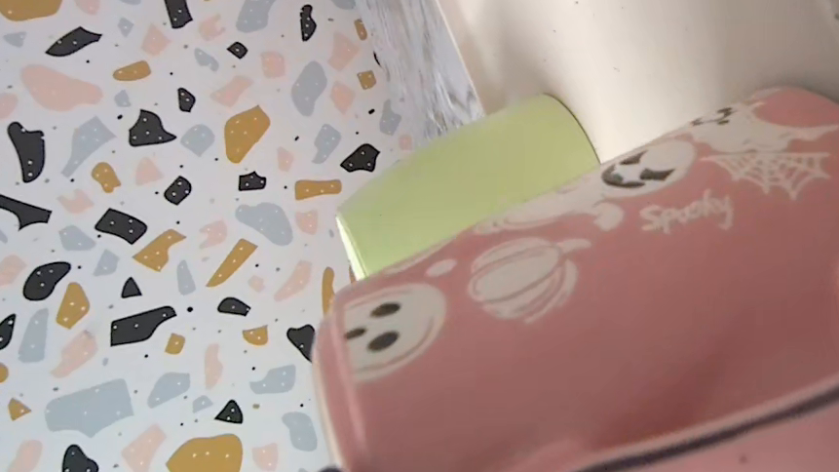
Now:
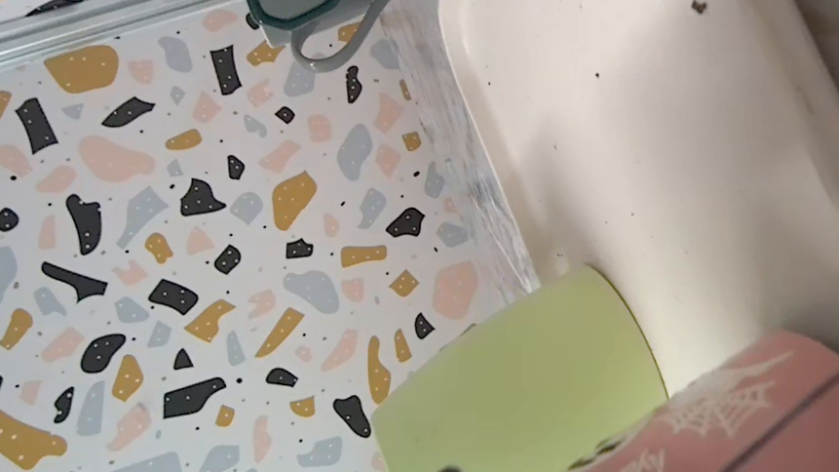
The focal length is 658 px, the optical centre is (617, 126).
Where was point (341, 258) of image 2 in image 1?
[295, 192]
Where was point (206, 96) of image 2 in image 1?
[155, 28]
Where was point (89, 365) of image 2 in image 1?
[31, 292]
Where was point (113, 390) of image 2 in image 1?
[57, 318]
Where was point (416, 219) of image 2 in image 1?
[371, 155]
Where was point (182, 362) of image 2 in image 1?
[130, 290]
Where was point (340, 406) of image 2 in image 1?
[294, 334]
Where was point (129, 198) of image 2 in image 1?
[74, 127]
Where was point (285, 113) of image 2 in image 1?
[237, 48]
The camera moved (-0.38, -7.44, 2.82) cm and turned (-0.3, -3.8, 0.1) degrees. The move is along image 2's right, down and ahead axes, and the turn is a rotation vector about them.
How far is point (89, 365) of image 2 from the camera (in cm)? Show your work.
Match in image 1: (31, 292)
Lens distortion: small, but non-square pixels can throw off triangulation
Depth by eye ≈ 66.9 cm
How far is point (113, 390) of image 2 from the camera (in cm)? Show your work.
Match in image 1: (57, 318)
Lens distortion: small, but non-square pixels can throw off triangulation
Depth by eye ≈ 67.0 cm
